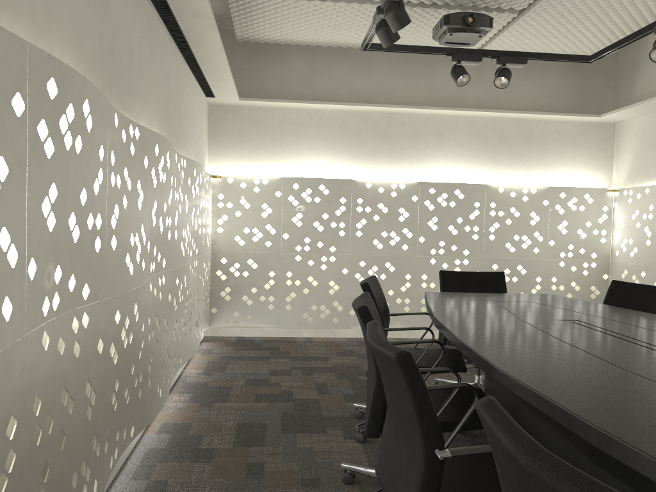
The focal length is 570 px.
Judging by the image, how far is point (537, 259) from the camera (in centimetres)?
508

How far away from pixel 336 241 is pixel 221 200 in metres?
1.05

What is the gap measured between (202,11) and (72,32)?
45.6 inches

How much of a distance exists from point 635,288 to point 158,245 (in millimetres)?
2493

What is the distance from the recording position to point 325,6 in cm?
385

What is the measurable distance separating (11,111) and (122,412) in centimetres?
132

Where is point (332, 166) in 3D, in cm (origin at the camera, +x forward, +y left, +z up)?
(503, -4, 70)

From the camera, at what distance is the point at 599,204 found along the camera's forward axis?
16.8ft

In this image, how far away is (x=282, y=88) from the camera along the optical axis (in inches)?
195

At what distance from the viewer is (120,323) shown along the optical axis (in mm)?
2017

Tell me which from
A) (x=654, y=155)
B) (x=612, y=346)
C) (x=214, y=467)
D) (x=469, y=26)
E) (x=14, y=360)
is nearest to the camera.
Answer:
(x=14, y=360)

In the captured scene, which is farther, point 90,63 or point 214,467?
point 214,467

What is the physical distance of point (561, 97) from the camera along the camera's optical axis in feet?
17.0

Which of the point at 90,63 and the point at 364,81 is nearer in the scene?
the point at 90,63

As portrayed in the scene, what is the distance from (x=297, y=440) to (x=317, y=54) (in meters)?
3.47

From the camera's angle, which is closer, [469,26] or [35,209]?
[35,209]

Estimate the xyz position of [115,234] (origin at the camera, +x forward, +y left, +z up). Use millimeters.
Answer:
(1952, 730, 39)

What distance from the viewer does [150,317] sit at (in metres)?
2.57

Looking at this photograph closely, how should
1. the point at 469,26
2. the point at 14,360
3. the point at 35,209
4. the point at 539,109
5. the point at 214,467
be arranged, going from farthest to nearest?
the point at 539,109
the point at 469,26
the point at 214,467
the point at 35,209
the point at 14,360

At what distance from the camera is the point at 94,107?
1660mm

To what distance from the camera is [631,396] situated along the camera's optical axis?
1.28 meters

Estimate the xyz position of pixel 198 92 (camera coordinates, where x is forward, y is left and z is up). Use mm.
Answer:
(4279, 977, 1156)

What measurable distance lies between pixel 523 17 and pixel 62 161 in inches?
138
